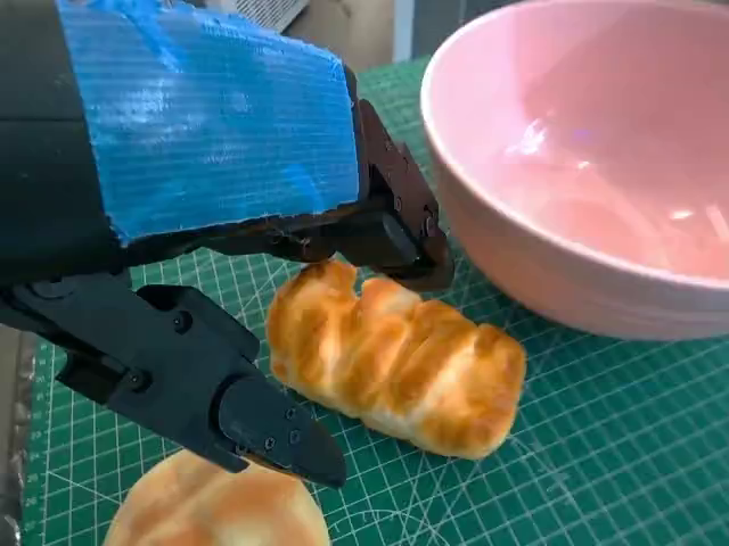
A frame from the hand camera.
Input: Where in the image do you see the bowl, and how far from the camera (in metres)?
Output: <591, 160>, 0.275 meters
Input: Estimate how far the spot at pixel <109, 493> lies from the spot at pixel <393, 463> in the physical scene. (in metres) Number only.
Output: 0.121
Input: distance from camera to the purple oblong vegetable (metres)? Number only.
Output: not in frame
